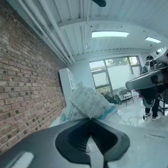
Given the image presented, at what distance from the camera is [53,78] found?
1443mm

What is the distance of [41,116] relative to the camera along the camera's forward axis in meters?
0.739

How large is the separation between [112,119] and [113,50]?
3.269 m

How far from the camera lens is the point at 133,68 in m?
3.122

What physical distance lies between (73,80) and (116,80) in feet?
7.869

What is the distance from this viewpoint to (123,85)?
10.140ft

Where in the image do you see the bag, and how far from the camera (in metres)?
(89, 100), 0.107 metres

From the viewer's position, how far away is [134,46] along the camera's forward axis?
2.484 meters

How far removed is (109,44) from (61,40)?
2096 millimetres

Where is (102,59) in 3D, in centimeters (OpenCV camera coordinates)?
(102.7, -135.3, 320.1)

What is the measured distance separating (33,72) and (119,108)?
292.2cm

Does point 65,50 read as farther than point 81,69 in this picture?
No

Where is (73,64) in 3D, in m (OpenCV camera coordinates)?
(-0.528, -0.942, 2.936)

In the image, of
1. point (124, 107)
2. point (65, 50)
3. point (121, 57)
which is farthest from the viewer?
point (121, 57)

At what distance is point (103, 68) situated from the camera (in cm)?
319.8

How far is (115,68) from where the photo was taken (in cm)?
317.0

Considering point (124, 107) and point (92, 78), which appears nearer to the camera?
point (124, 107)

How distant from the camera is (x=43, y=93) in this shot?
3.137 feet
